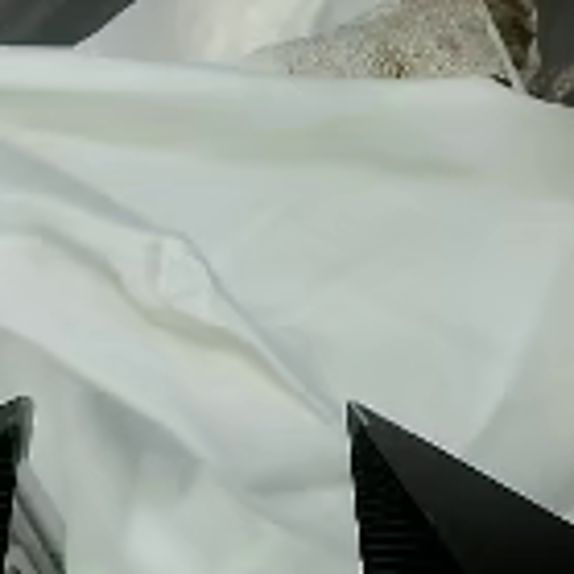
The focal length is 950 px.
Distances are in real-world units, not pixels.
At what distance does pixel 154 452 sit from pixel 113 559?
0.196 ft

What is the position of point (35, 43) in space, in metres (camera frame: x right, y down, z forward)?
(-0.178, -0.173, 0.659)

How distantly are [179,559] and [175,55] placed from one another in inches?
11.47

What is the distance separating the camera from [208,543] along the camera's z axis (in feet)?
1.52

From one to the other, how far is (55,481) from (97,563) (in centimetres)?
6.5

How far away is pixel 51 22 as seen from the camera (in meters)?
0.66

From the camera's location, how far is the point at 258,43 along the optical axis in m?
0.53

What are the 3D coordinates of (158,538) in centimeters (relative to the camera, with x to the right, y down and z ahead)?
(-6.5, 12.9, 47.8)

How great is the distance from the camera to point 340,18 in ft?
1.63

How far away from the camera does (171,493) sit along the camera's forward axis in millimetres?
483

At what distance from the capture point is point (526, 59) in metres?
0.42

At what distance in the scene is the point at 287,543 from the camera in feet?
1.44

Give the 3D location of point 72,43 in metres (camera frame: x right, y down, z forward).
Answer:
(-0.145, -0.166, 0.634)

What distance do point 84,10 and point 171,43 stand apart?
102 mm

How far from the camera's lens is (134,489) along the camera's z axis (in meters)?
0.50

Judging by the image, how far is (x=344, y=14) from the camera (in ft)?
1.63

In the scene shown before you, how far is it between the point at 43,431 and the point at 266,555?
0.585 feet
